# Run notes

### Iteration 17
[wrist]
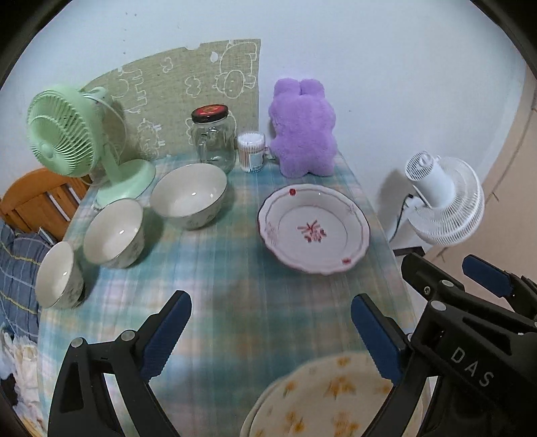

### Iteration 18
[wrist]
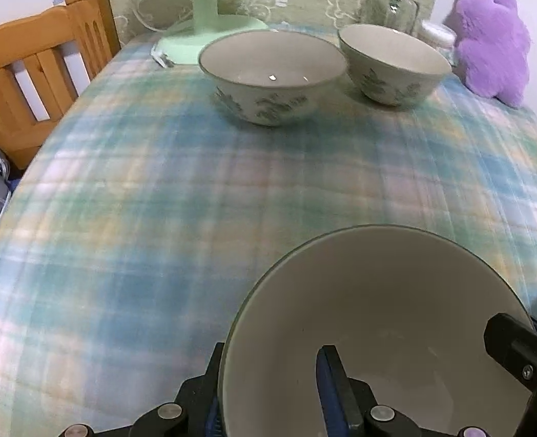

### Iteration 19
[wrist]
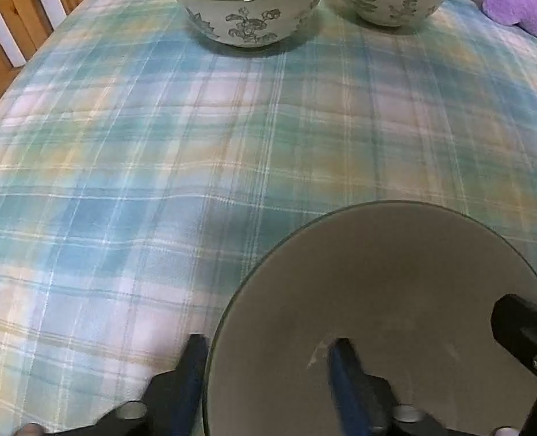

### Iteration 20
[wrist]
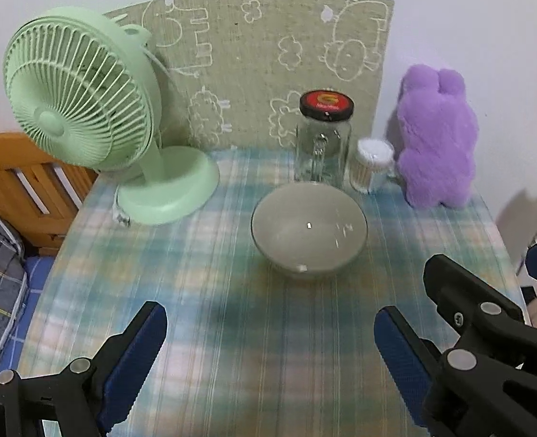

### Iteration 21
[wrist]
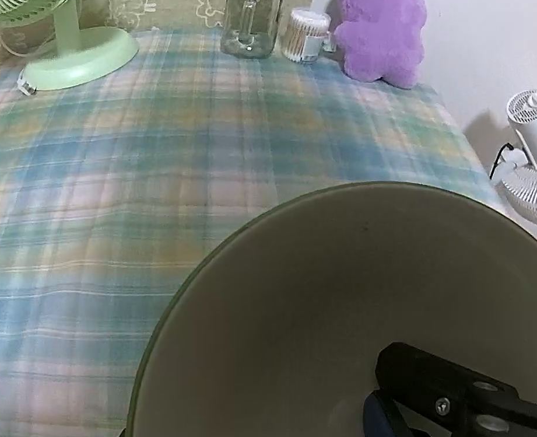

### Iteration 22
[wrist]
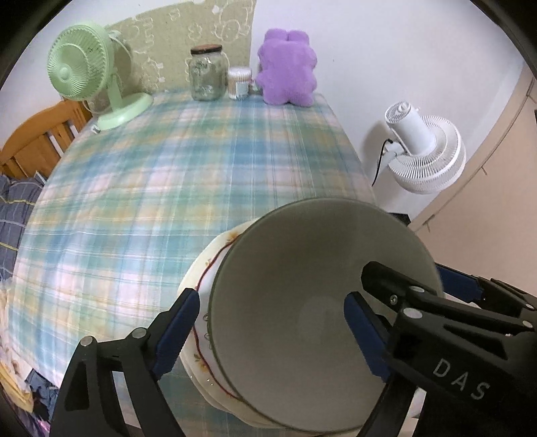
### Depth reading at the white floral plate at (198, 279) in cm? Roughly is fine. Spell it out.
seventeen centimetres

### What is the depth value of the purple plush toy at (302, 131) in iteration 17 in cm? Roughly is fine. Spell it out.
thirty-six centimetres

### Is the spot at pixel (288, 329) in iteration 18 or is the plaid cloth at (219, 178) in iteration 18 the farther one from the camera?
the plaid cloth at (219, 178) in iteration 18

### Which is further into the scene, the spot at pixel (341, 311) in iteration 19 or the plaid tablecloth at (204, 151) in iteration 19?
the plaid tablecloth at (204, 151) in iteration 19

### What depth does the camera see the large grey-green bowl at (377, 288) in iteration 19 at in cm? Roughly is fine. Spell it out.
thirteen centimetres

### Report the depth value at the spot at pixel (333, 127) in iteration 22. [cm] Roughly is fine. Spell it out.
thirty-nine centimetres

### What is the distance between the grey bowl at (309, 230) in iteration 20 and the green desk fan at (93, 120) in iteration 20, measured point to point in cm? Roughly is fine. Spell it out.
twenty-seven centimetres

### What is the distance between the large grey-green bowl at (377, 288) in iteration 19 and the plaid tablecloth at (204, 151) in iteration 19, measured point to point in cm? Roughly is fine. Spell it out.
fourteen centimetres

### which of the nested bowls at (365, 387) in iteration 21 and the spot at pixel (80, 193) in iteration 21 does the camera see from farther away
the spot at pixel (80, 193) in iteration 21

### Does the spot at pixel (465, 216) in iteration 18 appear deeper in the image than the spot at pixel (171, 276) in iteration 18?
yes

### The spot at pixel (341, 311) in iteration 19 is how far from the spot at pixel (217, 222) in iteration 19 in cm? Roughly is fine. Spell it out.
ten centimetres

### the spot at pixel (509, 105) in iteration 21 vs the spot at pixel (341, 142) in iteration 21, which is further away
the spot at pixel (509, 105) in iteration 21

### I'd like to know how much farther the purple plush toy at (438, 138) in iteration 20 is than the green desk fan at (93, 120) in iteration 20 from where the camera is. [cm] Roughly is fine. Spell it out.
thirteen centimetres

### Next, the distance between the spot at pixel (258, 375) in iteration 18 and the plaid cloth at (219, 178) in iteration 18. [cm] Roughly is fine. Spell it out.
eighteen centimetres

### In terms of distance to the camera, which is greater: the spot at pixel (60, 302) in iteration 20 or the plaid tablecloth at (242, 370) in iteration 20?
the spot at pixel (60, 302) in iteration 20

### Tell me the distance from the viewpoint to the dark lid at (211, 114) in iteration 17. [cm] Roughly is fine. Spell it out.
thirty-one centimetres

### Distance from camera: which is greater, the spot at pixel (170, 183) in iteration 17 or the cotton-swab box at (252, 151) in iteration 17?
the cotton-swab box at (252, 151) in iteration 17

